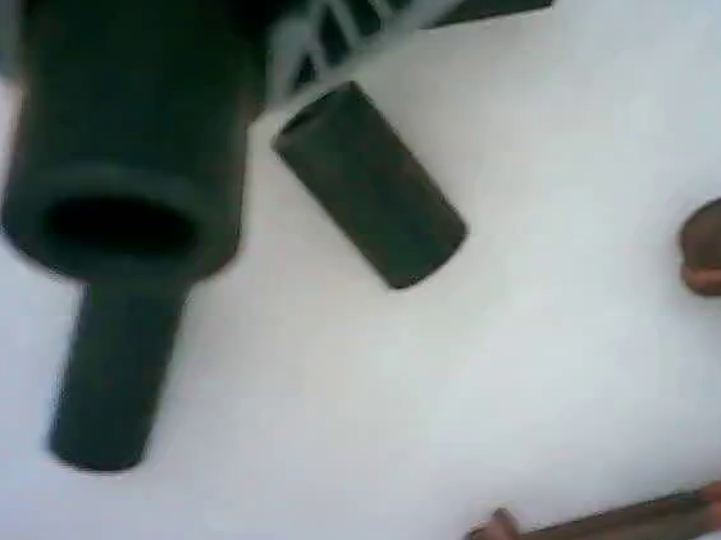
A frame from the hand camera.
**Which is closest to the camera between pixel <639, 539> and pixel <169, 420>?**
Pixel <639, 539> sits closer.

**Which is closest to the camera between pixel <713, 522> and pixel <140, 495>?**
Pixel <713, 522> sits closer.

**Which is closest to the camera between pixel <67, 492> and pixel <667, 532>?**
Pixel <667, 532> sits closer.

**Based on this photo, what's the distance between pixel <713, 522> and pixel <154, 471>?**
It comes to 8.0 inches.

